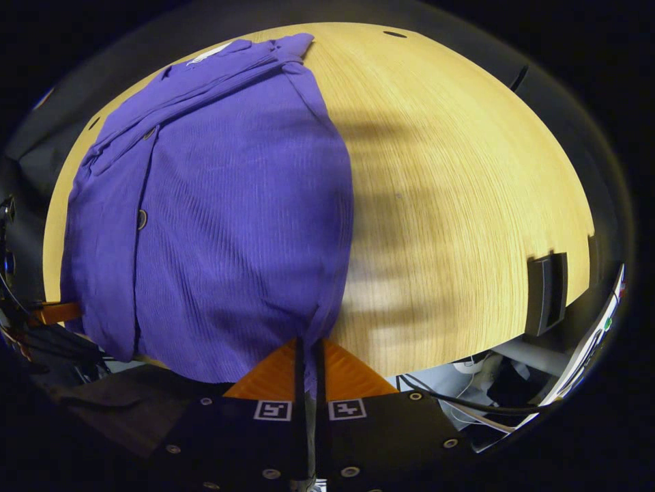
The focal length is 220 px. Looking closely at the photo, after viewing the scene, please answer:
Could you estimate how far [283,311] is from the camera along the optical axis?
0.13 meters

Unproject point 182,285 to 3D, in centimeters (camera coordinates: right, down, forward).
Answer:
(-10.2, 3.2, 13.0)

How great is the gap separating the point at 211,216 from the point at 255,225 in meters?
0.04

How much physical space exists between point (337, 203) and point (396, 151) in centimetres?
7.3

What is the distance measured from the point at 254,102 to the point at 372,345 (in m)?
0.26

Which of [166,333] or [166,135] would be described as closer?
[166,333]

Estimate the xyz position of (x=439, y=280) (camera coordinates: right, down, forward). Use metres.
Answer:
(0.079, 0.026, 0.139)

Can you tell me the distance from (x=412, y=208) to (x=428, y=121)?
4.21 inches

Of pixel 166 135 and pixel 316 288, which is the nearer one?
pixel 316 288

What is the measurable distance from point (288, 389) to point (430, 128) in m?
0.24

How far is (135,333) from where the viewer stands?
122mm

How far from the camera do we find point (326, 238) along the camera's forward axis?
13.9 cm

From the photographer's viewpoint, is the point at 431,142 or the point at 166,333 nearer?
the point at 166,333

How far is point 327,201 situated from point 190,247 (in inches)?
4.07

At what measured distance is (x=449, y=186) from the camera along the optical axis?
14.8 cm

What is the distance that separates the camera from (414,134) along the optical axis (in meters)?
0.16

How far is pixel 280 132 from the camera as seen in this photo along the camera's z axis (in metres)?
0.15

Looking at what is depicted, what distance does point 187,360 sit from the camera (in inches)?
4.81

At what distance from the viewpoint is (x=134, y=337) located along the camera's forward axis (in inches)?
4.76

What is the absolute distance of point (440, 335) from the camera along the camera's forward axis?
0.437ft

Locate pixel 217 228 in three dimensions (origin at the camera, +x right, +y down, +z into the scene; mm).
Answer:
(-75, -14, 136)
